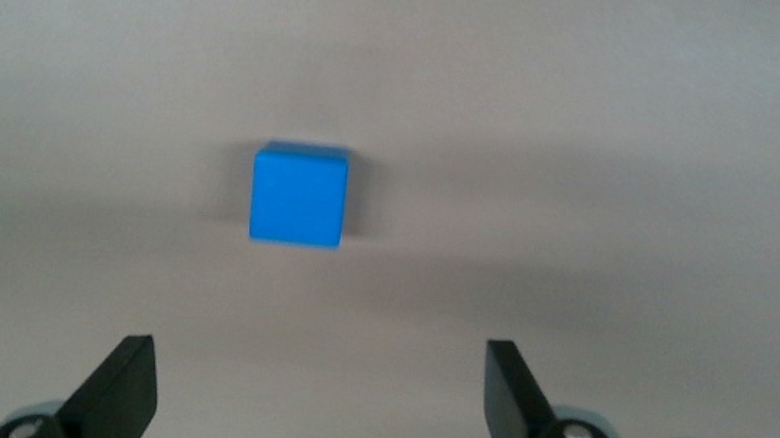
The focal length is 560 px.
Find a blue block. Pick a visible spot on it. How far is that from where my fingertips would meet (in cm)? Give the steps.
Where the fingertips would meet: at (326, 353), depth ~ 16.4 cm
Blue block: at (299, 195), depth ~ 30.5 cm
Ahead = object depth - fingertip depth = 30.5 - 16.4 = 14.1 cm
Right of the fingertips ~ -2.4 cm
Down from the fingertips ~ -3.5 cm
Straight-line distance = sqrt(ahead**2 + right**2 + down**2) = sqrt(14.1**2 + (-2.4)**2 + (-3.5)**2) = 14.7 cm
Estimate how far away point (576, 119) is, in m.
0.345
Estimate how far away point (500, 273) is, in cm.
36.2
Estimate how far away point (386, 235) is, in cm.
35.7
